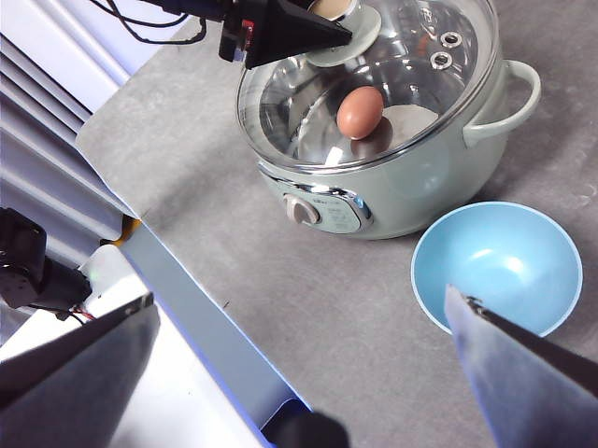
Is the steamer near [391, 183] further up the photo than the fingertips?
Yes.
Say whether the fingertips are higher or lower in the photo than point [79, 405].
The fingertips are higher in the photo.
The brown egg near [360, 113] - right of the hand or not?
Yes.
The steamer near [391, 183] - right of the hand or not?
Yes.
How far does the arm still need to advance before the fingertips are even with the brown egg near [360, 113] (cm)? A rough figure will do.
Around 31 cm forward.
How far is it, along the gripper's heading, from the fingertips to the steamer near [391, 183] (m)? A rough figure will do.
About 0.21 m, forward only.
